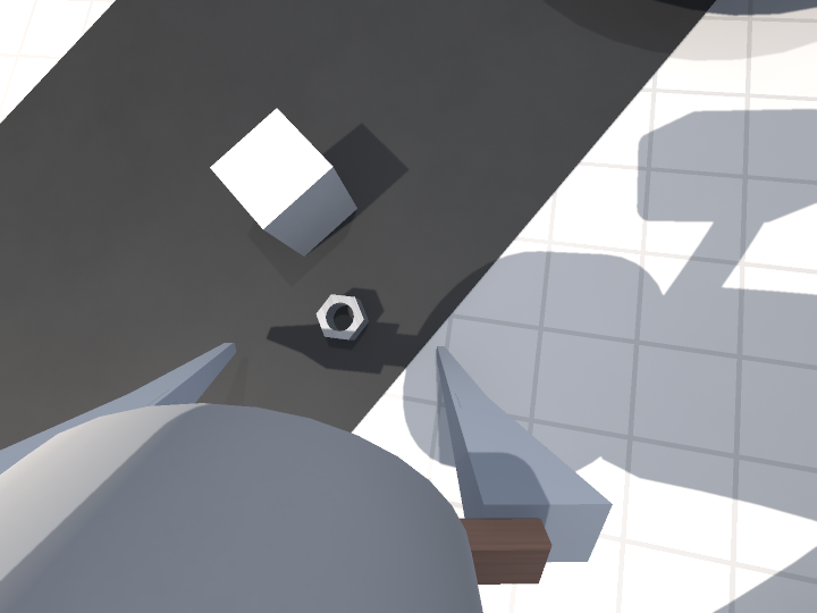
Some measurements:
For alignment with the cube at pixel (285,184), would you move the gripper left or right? left
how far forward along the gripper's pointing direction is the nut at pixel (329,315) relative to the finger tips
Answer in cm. approximately 1.0 cm
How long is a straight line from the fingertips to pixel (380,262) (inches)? approximately 1.8 in
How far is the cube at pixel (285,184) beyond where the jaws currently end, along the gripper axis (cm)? approximately 0.8 cm
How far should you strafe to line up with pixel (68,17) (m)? 0.175 m to the left
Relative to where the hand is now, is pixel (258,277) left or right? left
